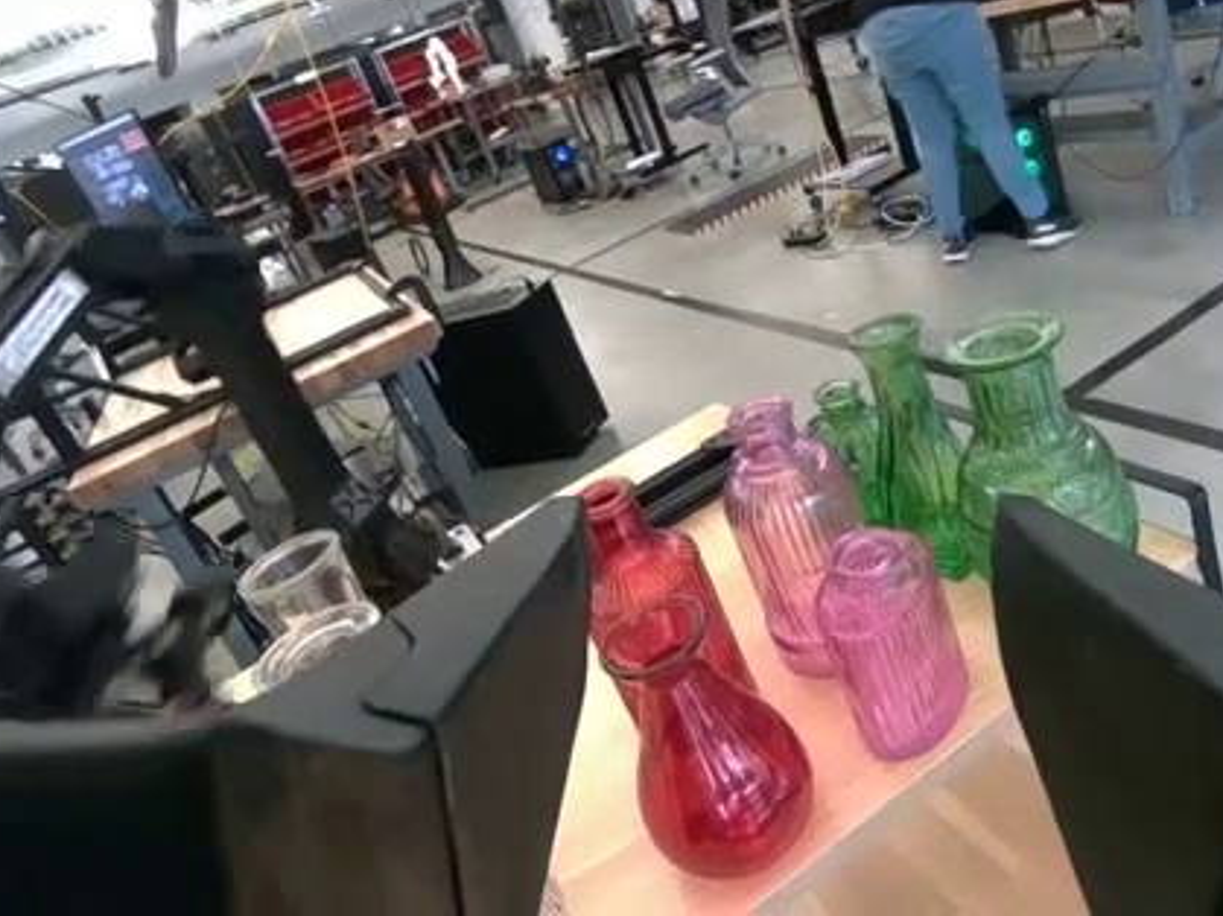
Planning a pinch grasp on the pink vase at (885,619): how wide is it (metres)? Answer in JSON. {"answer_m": 0.049}
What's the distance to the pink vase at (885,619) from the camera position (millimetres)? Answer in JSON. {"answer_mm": 364}
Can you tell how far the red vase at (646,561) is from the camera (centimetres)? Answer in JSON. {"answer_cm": 40.2}
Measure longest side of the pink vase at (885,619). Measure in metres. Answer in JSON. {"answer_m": 0.090}
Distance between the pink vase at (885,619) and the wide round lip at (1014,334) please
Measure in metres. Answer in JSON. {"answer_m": 0.129}
